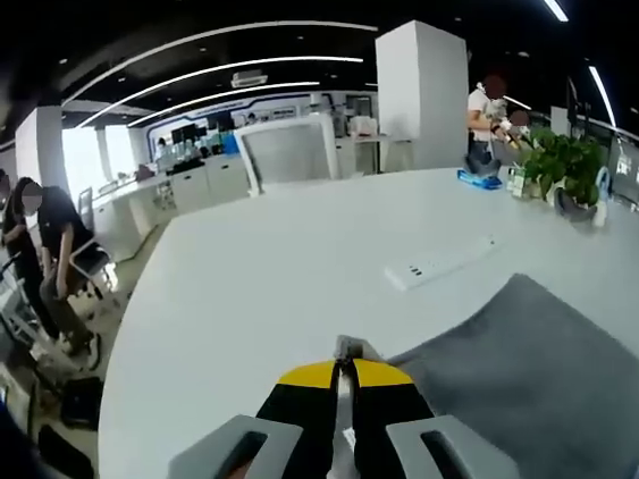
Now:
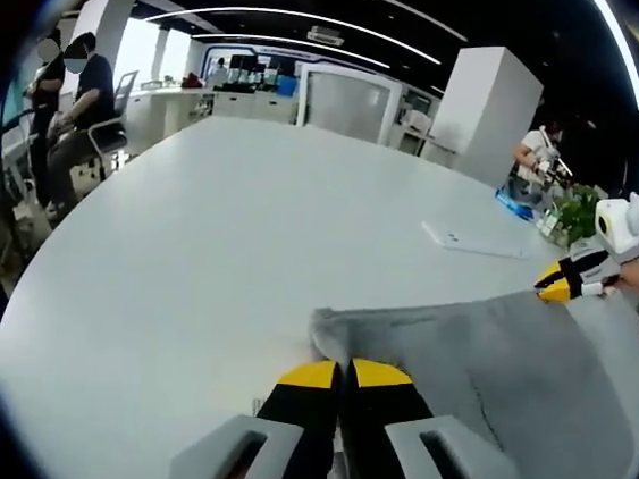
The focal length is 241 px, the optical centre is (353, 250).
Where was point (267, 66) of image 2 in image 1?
[207, 128]
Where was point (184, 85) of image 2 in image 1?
[138, 178]
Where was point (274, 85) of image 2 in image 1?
[220, 145]
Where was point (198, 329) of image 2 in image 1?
hidden
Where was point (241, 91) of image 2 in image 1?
[192, 167]
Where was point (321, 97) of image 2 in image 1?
[263, 154]
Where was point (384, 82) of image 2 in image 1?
[312, 117]
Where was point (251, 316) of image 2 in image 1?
hidden
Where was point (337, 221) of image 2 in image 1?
[311, 309]
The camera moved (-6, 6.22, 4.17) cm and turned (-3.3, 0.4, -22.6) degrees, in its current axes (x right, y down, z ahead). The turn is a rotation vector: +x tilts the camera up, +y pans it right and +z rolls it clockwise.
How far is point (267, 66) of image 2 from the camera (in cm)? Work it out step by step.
Match in image 1: (207, 128)
Lens distortion: too large to triangulate
Depth by eye ≈ 407.9 cm
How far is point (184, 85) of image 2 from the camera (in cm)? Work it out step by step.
Match in image 1: (138, 178)
Lens distortion: too large to triangulate
Depth by eye ≈ 214.1 cm
